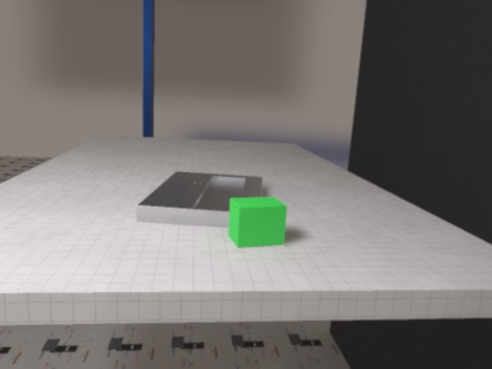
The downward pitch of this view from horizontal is 12 degrees.
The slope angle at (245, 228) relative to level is 90 degrees.
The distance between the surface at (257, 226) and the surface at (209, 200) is 136 millimeters.
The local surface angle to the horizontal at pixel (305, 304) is 90 degrees.
